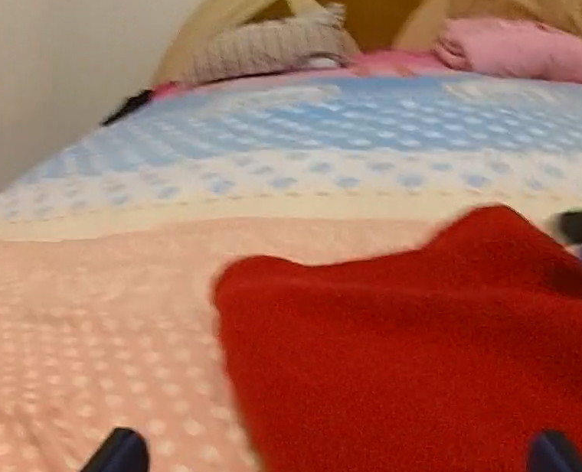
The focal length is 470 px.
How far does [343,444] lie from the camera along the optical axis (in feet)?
0.559

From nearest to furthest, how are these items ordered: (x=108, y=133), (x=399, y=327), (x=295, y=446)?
(x=295, y=446) < (x=399, y=327) < (x=108, y=133)

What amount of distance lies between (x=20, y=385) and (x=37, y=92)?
77.14 inches

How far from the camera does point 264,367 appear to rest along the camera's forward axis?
21.4 cm

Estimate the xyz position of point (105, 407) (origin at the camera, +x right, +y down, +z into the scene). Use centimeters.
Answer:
(-11.2, 9.7, 24.9)

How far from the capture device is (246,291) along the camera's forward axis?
0.262 m

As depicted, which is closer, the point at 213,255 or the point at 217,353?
the point at 217,353

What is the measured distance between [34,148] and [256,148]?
5.214 ft

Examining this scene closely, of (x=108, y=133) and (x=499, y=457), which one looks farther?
(x=108, y=133)

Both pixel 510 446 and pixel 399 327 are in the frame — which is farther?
pixel 399 327

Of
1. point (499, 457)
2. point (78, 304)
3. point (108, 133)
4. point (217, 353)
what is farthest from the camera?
point (108, 133)

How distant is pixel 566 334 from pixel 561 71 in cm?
132.2

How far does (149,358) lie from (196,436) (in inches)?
3.19

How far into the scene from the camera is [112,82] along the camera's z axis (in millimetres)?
1997

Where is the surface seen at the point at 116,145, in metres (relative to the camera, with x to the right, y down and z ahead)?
(-0.350, -0.188, 0.891)

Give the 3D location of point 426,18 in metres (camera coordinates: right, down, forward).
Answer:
(0.494, -0.854, 1.621)

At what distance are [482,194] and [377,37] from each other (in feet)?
4.744

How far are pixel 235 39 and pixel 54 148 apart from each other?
100.1cm

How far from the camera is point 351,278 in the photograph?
265 millimetres

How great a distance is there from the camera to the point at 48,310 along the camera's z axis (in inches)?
14.13

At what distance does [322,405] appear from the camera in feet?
0.616

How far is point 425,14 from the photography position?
1.612 m

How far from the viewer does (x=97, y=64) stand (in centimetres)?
197.1
